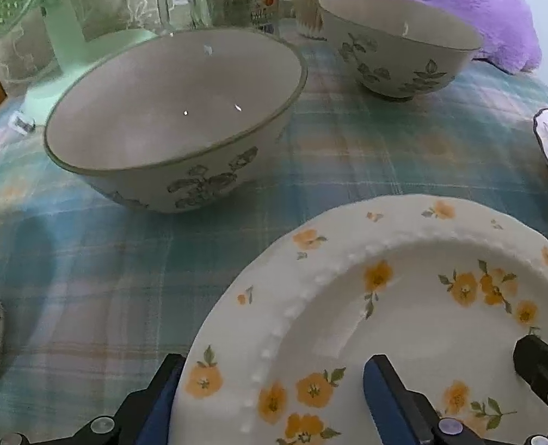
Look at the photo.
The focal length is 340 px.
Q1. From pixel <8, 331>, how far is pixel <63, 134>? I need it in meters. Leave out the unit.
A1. 0.113

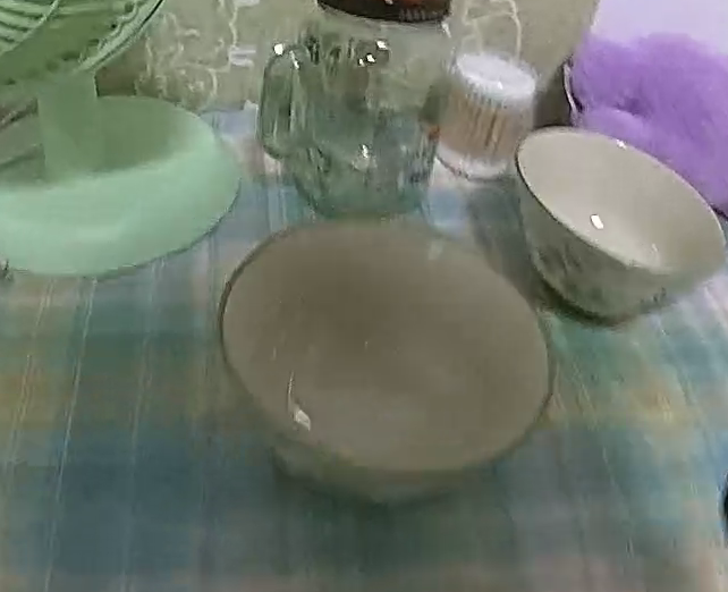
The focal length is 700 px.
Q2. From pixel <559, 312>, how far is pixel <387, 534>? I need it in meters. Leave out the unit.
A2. 0.177

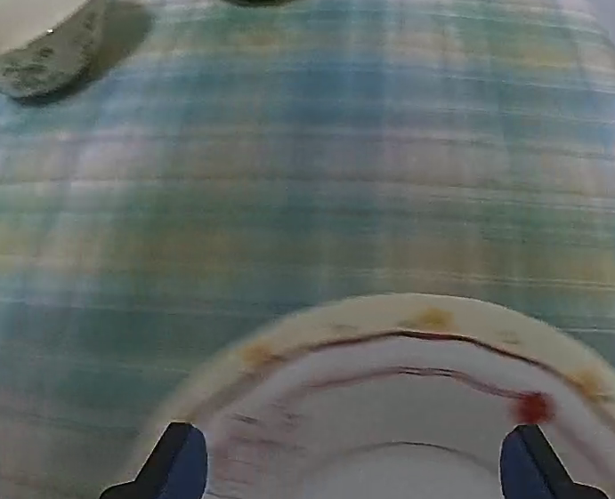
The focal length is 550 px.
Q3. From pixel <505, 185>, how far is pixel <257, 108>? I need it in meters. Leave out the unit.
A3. 0.154

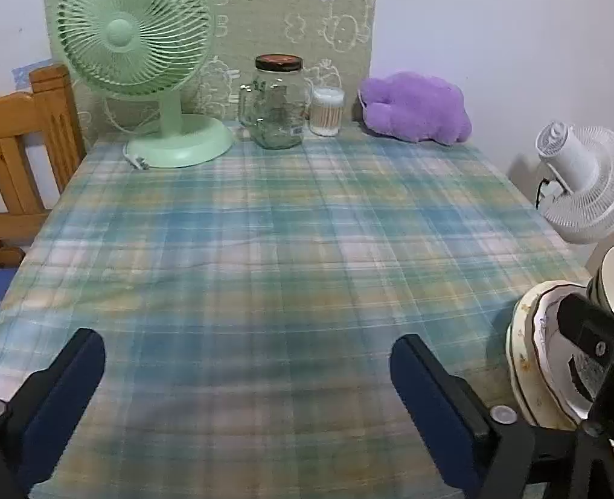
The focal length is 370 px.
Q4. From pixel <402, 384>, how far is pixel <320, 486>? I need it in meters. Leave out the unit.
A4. 0.159

